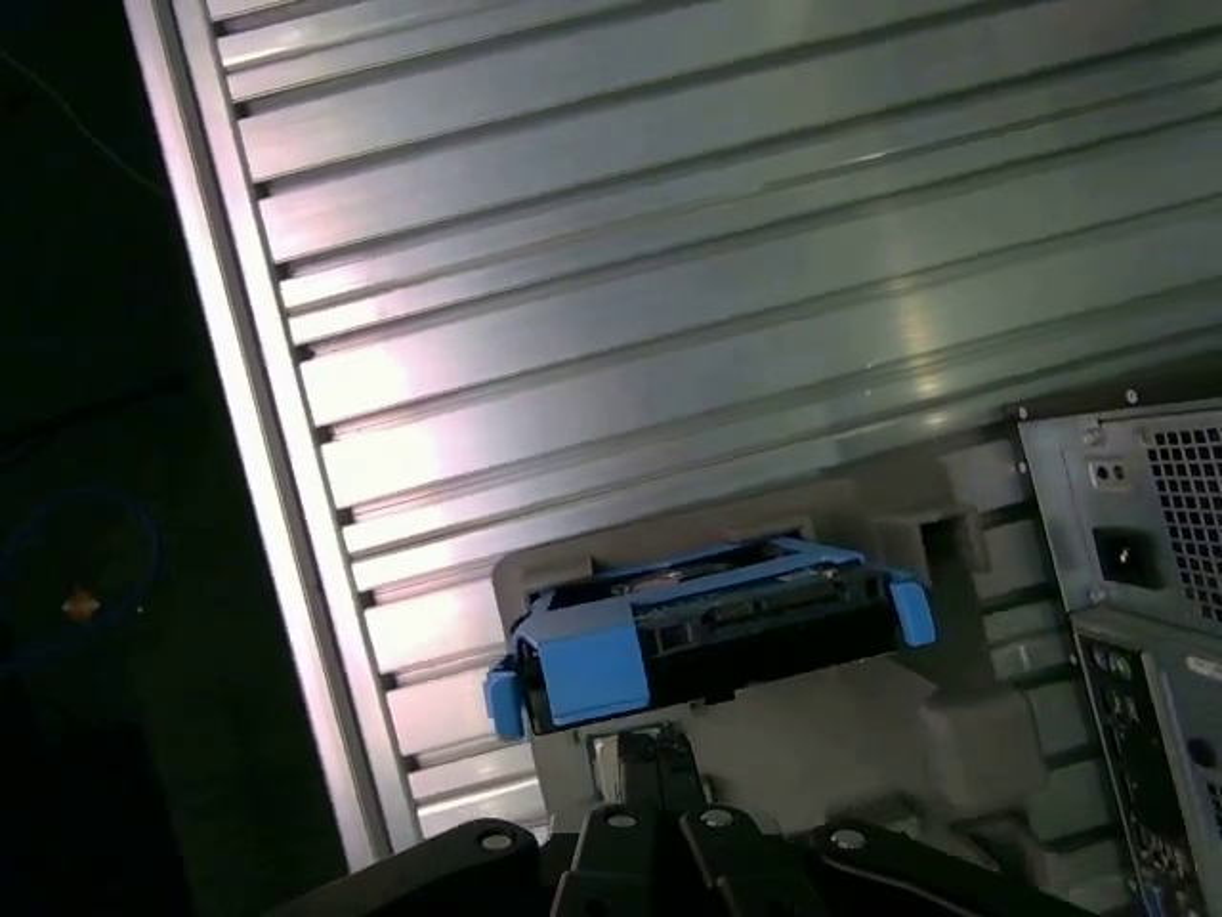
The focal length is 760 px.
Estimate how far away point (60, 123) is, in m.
1.174
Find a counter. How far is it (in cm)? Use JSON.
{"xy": [669, 287], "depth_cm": 35.7}
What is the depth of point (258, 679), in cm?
115.4
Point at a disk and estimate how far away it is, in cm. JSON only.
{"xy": [707, 619], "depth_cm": 20.0}
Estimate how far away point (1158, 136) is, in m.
0.362
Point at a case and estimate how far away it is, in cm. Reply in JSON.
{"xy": [1146, 575], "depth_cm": 30.9}
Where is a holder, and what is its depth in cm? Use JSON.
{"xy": [860, 747], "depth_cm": 34.9}
